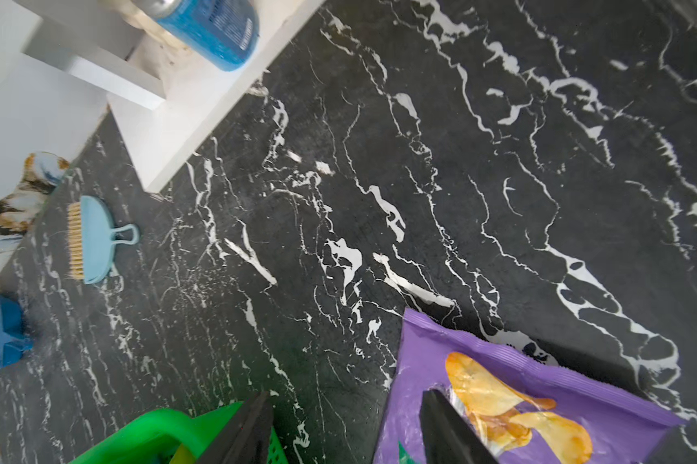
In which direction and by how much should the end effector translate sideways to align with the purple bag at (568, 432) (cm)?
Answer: Should be 13.5 centimetres to the right.
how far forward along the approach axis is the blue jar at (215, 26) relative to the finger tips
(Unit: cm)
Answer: It's 22.1 centimetres.
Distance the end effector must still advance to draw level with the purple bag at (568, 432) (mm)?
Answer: The purple bag at (568, 432) is 41 millimetres ahead.
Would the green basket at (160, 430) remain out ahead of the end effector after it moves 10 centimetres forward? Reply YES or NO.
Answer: NO
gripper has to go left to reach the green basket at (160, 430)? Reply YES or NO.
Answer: YES
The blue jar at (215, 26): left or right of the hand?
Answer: Left for the blue jar at (215, 26).
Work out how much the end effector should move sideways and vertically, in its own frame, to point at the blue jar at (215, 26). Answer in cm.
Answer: The in-plane displacement from the gripper axis to the blue jar at (215, 26) amounts to 11.3 centimetres to the left and 14.1 centimetres up.
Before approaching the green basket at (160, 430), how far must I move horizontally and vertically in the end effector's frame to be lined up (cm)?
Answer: Move 14.5 centimetres to the left and 12.5 centimetres down.
